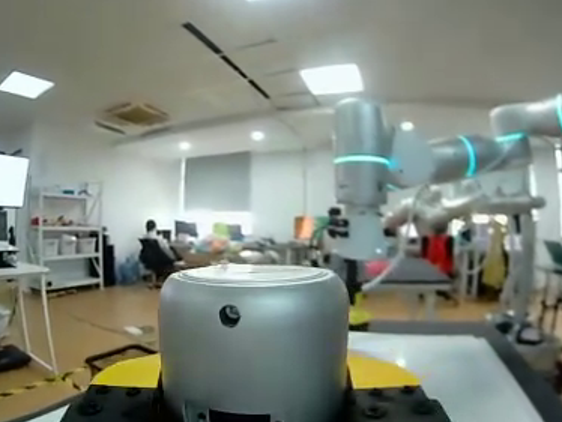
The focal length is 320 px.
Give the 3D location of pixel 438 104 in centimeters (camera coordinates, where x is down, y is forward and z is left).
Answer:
(-138.3, 360.5, -204.0)

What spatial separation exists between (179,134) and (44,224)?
2.508 meters

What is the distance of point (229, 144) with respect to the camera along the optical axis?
209.89 inches

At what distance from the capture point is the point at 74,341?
7.014ft

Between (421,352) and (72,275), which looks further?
(72,275)

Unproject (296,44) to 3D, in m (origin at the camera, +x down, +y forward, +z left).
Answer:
(-1.522, 2.625, -0.161)

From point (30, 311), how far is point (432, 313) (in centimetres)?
381.3

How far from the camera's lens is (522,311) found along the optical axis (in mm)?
1737

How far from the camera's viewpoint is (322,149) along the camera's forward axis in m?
5.271

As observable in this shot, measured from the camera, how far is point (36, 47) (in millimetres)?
2006

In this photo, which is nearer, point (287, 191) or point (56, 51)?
point (56, 51)

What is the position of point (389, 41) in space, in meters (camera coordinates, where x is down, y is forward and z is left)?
(-1.526, 2.457, -0.995)

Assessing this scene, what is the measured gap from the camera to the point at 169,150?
551.0 cm

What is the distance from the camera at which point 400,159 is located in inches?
21.68

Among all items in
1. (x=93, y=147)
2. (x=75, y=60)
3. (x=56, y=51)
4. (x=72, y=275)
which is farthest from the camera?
(x=93, y=147)

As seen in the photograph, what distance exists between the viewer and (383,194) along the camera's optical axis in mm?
536

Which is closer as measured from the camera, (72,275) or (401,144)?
(401,144)

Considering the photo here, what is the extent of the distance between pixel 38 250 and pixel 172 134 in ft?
8.961

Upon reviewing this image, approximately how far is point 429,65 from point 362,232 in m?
3.051

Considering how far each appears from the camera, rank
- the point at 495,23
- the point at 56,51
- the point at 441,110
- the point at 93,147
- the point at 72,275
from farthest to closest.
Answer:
the point at 93,147
the point at 72,275
the point at 441,110
the point at 56,51
the point at 495,23

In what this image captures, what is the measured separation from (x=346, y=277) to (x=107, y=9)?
2.538 meters

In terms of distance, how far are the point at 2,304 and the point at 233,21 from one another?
157.10 inches

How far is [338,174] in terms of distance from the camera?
0.558 m
